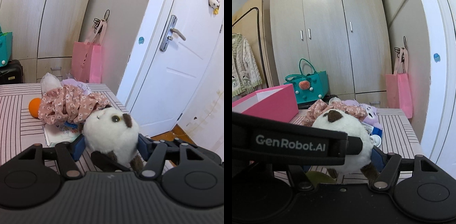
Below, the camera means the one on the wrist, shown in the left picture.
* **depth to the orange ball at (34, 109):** 21.3 centimeters
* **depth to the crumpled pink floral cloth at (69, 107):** 17.1 centimeters
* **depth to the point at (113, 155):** 12.8 centimeters
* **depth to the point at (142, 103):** 82.1 centimeters
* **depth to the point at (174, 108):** 111.5 centimeters
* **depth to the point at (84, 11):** 79.7 centimeters
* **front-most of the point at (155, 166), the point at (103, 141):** The point at (155, 166)
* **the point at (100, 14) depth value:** 69.0 centimeters
